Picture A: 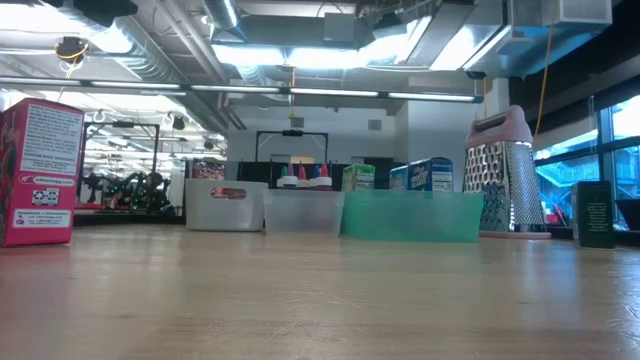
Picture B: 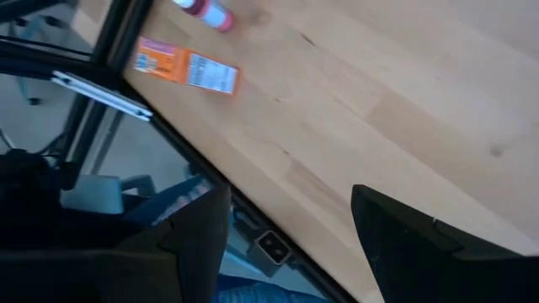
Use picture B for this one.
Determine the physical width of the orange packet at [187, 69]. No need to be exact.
4 centimetres
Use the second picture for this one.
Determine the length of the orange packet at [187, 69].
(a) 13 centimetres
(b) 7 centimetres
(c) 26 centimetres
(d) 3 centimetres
a
